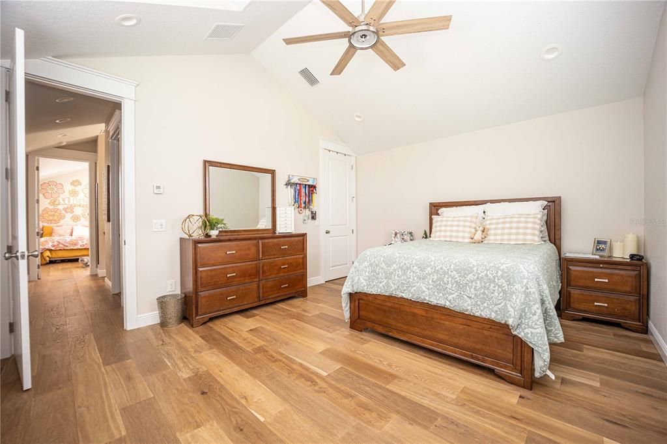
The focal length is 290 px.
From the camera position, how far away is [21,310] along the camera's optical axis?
1.69m

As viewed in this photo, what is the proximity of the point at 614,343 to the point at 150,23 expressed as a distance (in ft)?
15.3

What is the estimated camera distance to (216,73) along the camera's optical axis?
356cm

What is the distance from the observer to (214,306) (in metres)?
3.09

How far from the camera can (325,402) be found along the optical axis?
5.70 feet

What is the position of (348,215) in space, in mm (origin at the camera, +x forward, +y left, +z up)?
(5395, -282, 126)

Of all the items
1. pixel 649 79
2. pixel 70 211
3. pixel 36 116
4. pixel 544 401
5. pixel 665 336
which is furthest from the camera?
pixel 70 211

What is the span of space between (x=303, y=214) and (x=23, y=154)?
3183mm

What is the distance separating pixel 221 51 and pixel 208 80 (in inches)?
14.5

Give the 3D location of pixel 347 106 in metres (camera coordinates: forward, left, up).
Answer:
(4.35, -0.21, 1.72)

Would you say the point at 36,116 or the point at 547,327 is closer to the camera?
the point at 547,327

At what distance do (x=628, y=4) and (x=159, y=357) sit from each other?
15.1ft

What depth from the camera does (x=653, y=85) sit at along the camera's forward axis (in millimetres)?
2549

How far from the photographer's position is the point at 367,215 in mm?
5410

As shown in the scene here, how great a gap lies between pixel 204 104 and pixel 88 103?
4.70 ft

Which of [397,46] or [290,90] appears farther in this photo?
[290,90]

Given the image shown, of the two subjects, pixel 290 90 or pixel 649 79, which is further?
pixel 290 90

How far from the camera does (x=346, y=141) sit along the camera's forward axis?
17.2 ft

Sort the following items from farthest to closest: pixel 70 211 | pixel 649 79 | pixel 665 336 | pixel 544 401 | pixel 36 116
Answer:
1. pixel 70 211
2. pixel 36 116
3. pixel 649 79
4. pixel 665 336
5. pixel 544 401

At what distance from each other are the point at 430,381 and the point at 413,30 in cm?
257

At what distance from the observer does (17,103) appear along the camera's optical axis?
65.2 inches

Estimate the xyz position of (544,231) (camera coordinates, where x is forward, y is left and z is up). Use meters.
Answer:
(3.46, -2.50, -0.11)

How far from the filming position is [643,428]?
4.85ft
